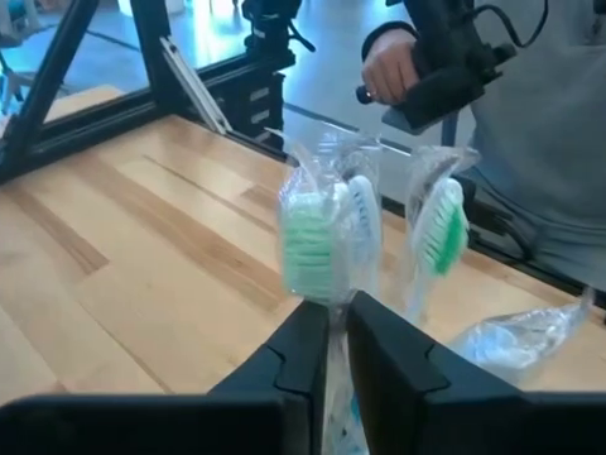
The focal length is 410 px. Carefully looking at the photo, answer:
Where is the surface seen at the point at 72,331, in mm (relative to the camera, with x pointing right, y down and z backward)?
(-180, 81, -316)

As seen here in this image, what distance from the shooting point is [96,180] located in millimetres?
480

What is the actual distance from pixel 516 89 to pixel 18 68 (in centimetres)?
310.4

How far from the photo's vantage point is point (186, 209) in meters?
0.44

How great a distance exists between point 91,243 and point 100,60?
3.41 m

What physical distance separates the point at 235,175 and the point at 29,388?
29.4 centimetres

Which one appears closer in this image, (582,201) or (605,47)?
(605,47)

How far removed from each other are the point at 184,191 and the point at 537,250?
64.6 cm

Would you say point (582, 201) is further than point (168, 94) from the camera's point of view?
Yes

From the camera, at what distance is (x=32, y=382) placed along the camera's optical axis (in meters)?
0.28

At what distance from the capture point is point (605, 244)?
70.4 cm

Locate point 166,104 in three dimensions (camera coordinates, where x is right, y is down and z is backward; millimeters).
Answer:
(-203, -182, -603)

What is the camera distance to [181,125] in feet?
1.92

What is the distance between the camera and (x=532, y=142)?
68.9cm

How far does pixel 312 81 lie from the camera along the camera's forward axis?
3100 mm

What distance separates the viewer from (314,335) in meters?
0.08

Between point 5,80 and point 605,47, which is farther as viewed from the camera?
point 5,80

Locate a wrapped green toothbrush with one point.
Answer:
(318, 240)
